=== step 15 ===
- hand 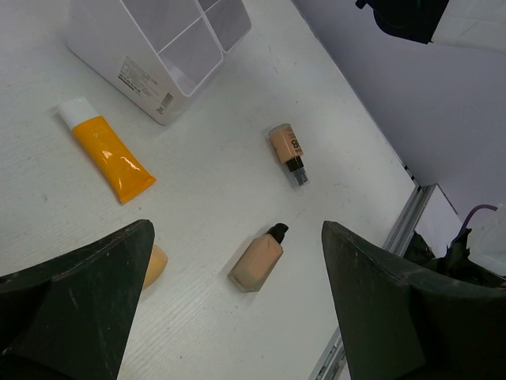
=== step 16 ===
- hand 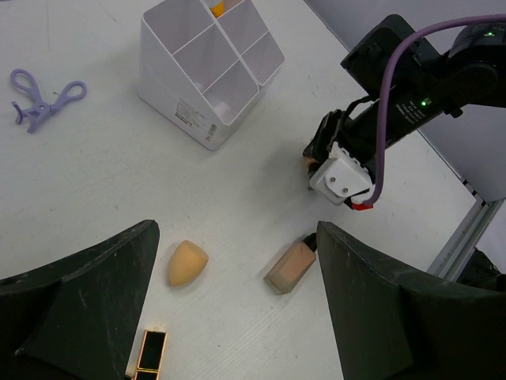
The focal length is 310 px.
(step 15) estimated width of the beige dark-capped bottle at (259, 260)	3.9 cm
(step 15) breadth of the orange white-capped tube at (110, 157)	3.5 cm
